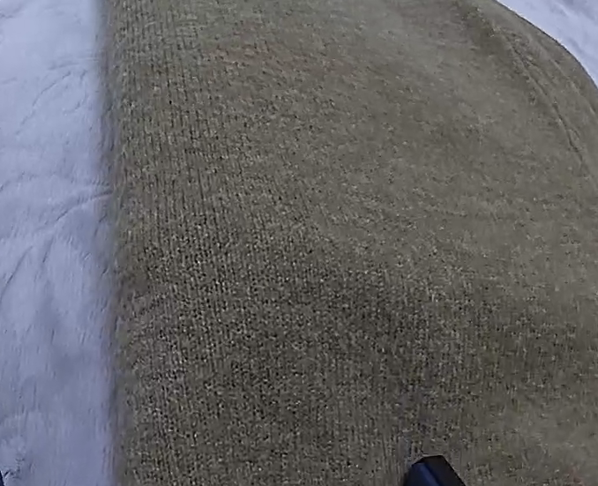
the surface at (334, 20) depth (from camera) = 16 centimetres
more remote of the surface at (145, 325) and the surface at (256, 25) = The surface at (256, 25)
farther item, the surface at (313, 199) vs the surface at (541, 175) = The surface at (541, 175)
the surface at (370, 382) depth value = 11 centimetres
the surface at (78, 432) ↔ the surface at (313, 199) distance = 7 centimetres
lens-to-surface at (78, 432) distance = 11 centimetres
